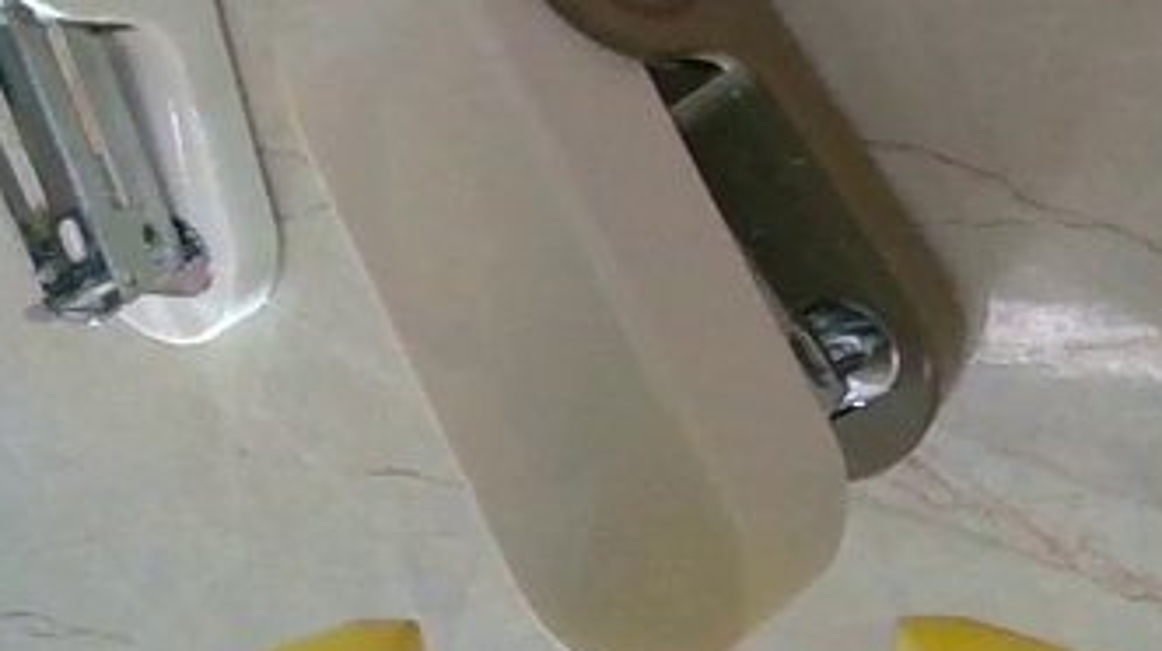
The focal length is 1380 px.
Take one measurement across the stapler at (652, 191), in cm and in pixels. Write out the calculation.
True span ≈ 4.0 cm
Edges: (407, 350), (819, 85)
Span in pixels = √((819 − 407)² + (350 − 85)²) = 490 px
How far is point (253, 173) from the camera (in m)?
0.156
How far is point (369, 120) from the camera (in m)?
0.101
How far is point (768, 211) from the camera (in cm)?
11.1
